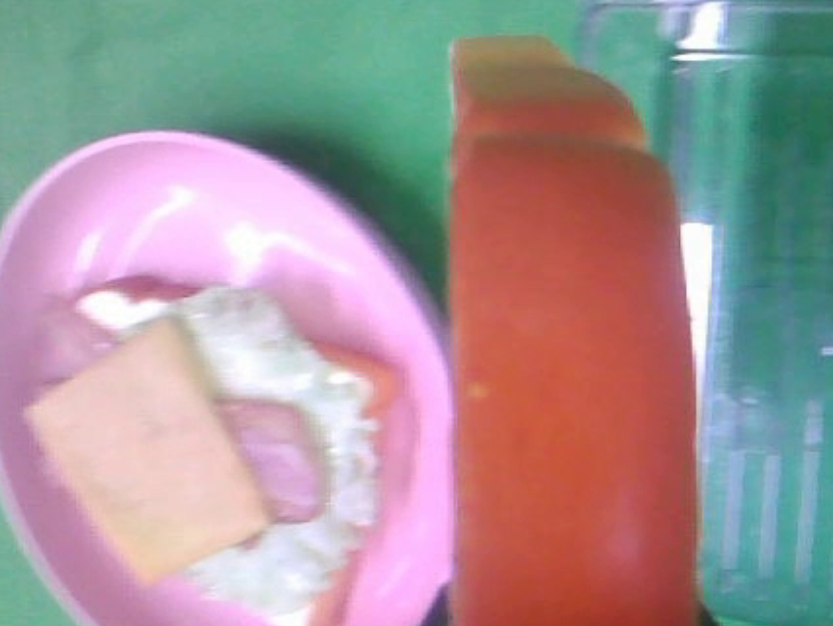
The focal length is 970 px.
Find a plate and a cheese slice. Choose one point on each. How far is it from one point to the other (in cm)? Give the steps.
Plate: at (184, 208), depth: about 35.5 cm
Cheese slice: at (133, 437), depth: about 34.9 cm
Offset in the image plane: about 8.4 cm
Depth offset = 35.5 - 34.9 = 0.6 cm
Total distance = sqrt(offset in the image plane^2 + depth offset^2) = sqrt(8.4^2 + 0.6^2) = 8.4 cm
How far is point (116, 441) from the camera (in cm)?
35.2
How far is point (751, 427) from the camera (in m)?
0.30
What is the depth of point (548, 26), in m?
0.30
